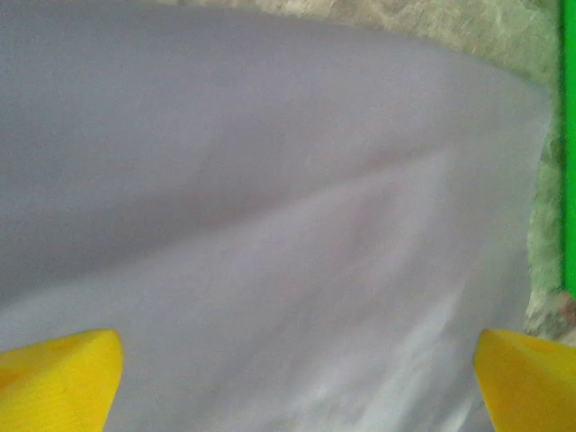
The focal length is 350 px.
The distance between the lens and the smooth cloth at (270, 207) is 17.0 centimeters.
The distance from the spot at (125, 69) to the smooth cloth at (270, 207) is 8.2 centimeters.
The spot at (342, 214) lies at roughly 19.3 centimeters from the camera.
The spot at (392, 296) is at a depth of 22.6 centimeters.
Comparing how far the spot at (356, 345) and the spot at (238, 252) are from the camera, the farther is the spot at (356, 345).
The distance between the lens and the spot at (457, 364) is 27.9 centimeters.
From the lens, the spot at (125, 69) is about 12.9 centimeters away.
